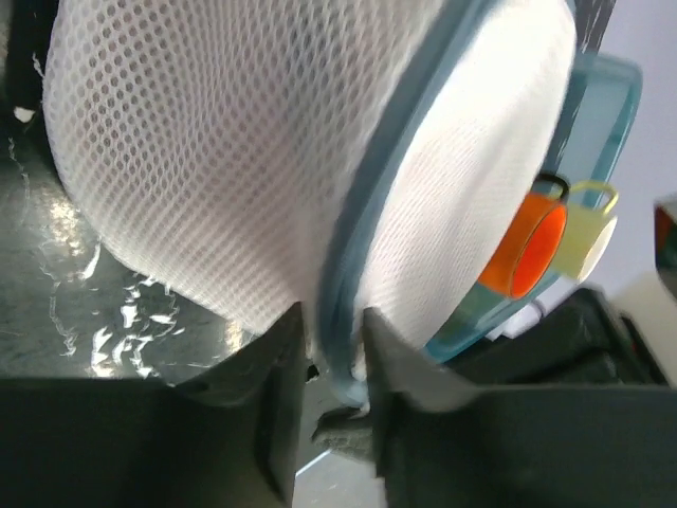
the point at 308,279 depth value = 14 cm
less depth (the point at 211,93 vs the point at 98,250) = the point at 211,93
the point at 500,306 range from camera = 44 cm
distance from camera to the point at 578,148 = 54 cm
the point at 545,374 depth (from camera) = 15 cm
the point at 25,233 z-depth = 18 cm
